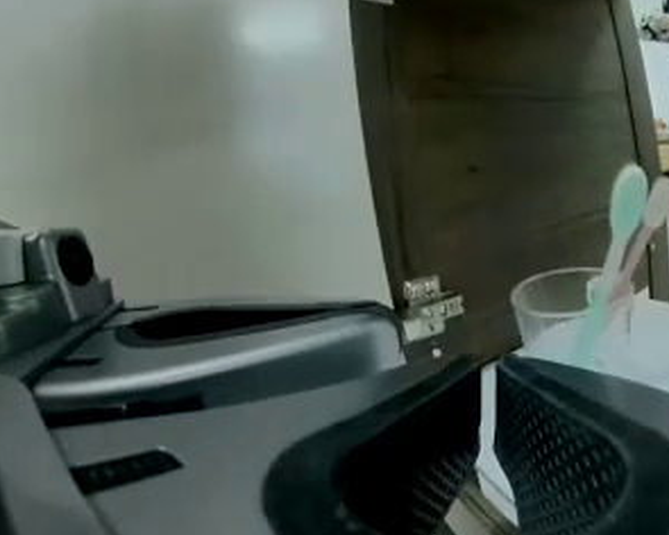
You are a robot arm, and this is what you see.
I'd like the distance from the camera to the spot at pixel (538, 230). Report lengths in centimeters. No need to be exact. It's 31 cm away.
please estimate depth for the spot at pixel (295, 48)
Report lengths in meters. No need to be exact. It's 0.22 m away.
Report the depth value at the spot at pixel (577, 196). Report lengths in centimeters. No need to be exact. Close to 31 cm.
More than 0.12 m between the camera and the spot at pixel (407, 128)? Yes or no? yes
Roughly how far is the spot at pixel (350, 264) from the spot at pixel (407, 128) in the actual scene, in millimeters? Looks like 121 mm.
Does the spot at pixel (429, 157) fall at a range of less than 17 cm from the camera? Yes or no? no
